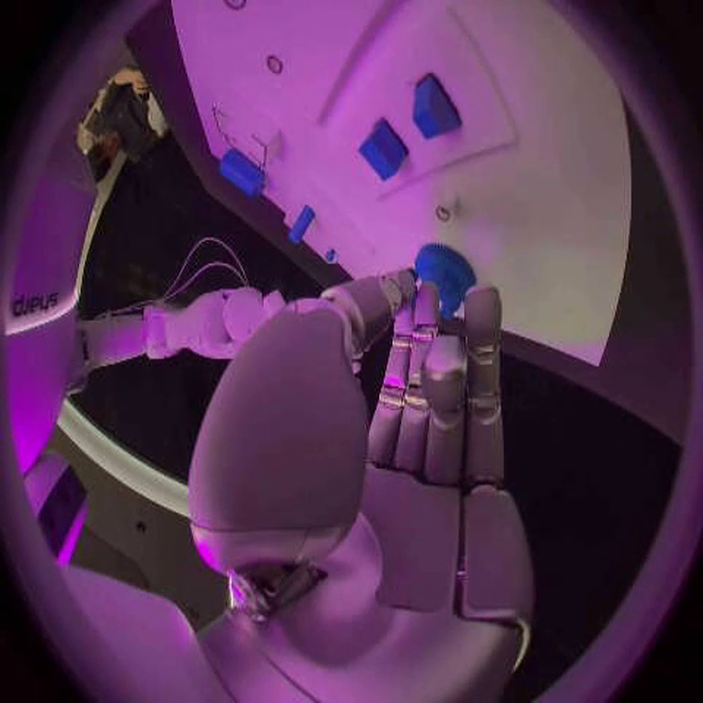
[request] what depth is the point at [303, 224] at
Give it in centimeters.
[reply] 21.0 centimeters
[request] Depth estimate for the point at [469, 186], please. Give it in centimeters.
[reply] 8.6 centimeters
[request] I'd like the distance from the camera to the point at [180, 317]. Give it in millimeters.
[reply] 344 millimeters
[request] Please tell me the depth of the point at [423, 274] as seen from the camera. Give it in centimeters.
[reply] 16.5 centimeters
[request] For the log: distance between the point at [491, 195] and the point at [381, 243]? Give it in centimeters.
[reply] 13.3 centimeters
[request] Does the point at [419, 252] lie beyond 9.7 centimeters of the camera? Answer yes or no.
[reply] yes
